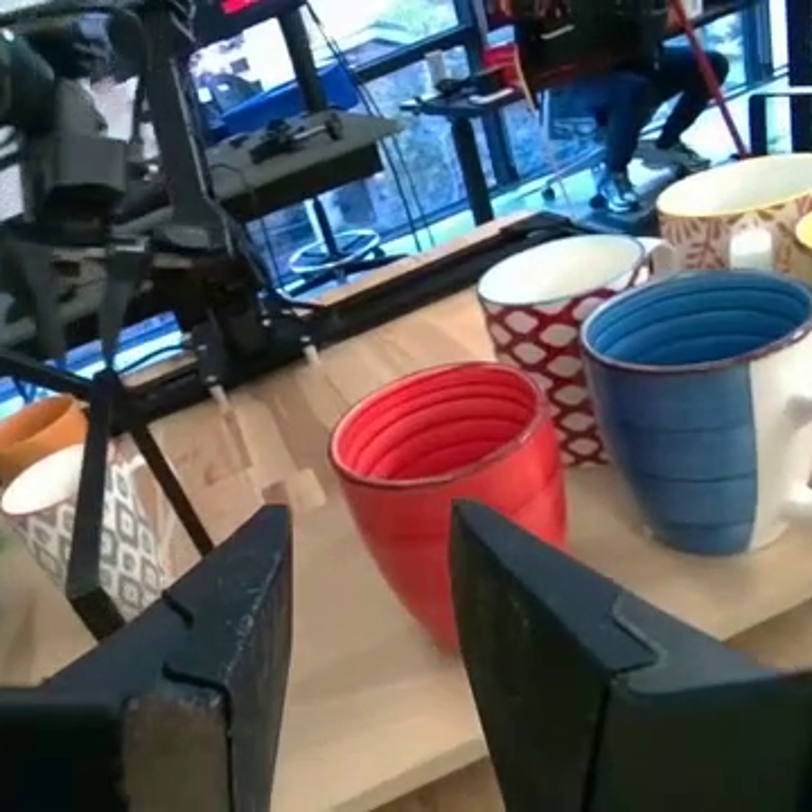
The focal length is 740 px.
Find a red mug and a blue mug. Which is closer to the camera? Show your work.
Red mug: pixel (447, 438), depth ≈ 32.9 cm
Blue mug: pixel (718, 398), depth ≈ 26.2 cm
Comparison: 26.2 < 32.9
Closer to the camera: blue mug
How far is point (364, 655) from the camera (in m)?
0.340
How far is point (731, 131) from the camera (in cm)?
317.8
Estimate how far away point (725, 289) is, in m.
0.312
